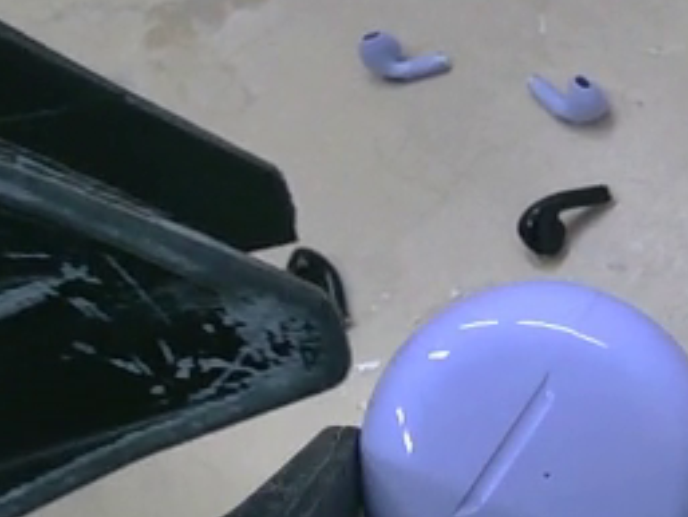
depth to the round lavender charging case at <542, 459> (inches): 5.1
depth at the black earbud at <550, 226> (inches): 13.1
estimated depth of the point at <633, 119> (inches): 13.7
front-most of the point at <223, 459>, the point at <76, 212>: point at <76, 212>
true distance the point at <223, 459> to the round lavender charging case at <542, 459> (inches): 9.4
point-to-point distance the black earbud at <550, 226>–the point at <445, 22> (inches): 4.2
